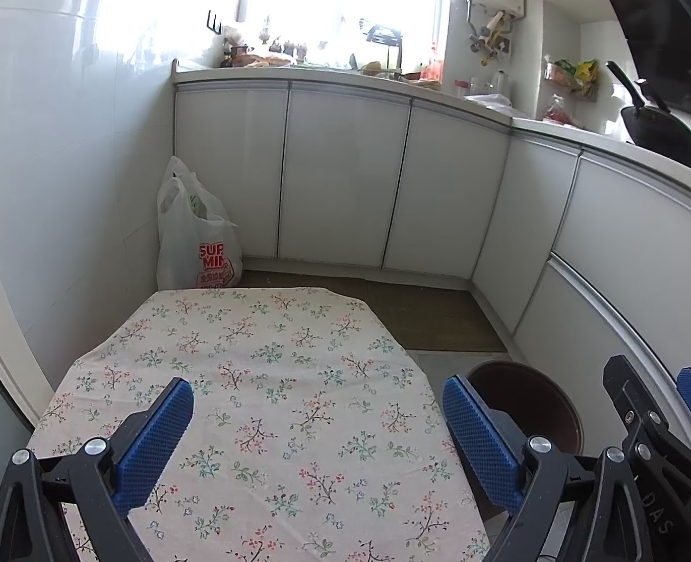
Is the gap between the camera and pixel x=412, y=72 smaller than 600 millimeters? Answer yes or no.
no
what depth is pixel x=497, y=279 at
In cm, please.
about 106.3 centimeters
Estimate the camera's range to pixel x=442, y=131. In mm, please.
about 954 millimeters
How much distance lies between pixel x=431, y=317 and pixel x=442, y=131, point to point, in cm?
about 66.7 centimeters
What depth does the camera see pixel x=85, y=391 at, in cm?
about 32.8 centimeters
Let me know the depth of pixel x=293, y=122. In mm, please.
about 911 millimeters
